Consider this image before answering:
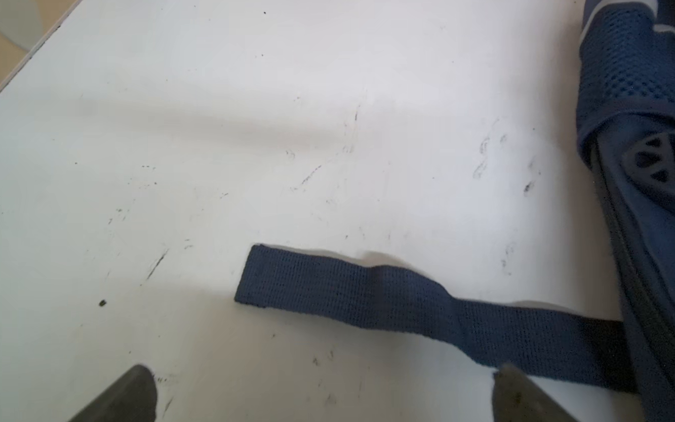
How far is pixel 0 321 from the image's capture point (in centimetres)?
14.4

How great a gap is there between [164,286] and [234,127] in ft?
0.296

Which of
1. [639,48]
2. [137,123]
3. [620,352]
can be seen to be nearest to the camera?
[620,352]

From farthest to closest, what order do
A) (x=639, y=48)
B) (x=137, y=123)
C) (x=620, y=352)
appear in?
(x=137, y=123) > (x=639, y=48) > (x=620, y=352)

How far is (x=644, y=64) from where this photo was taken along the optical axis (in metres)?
0.162

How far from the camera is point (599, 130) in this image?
15.3 cm

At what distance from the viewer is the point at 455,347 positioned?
0.139 m

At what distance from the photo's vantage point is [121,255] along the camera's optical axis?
0.520ft

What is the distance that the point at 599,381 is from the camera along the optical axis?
0.434 feet

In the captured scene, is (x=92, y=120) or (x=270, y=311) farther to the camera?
(x=92, y=120)

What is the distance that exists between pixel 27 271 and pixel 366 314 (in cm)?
15.9

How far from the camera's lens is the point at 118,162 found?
0.608ft

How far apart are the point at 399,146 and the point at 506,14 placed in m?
0.144

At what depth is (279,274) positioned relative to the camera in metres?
0.151

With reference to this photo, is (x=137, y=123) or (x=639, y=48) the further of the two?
(x=137, y=123)

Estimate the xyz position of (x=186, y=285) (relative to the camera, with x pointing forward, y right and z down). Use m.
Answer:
(0.152, -0.068, 0.031)

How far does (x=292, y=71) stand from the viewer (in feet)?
0.711

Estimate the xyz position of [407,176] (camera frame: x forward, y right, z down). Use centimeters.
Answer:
(17.6, 3.6, -1.7)

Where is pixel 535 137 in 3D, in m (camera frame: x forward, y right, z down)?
(0.184, 0.107, -0.037)

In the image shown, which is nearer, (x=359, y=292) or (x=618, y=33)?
(x=359, y=292)

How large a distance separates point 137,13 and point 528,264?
0.319m

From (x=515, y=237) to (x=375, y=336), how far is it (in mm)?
77

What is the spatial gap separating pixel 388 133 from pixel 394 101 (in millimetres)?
25
